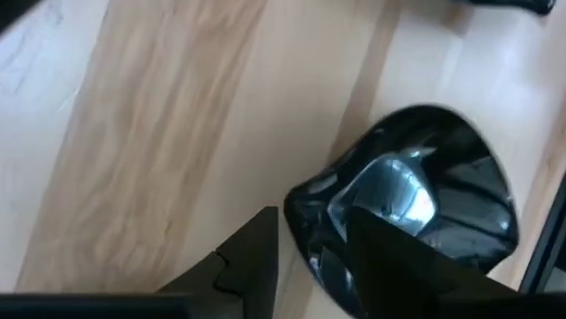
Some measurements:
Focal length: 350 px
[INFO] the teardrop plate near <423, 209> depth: 131 millimeters
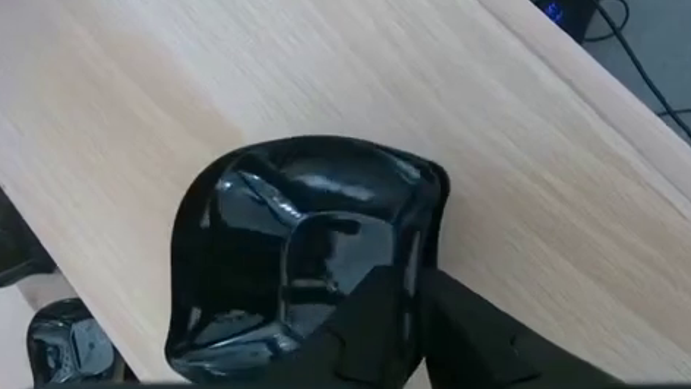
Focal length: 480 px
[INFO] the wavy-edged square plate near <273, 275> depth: 136 millimeters
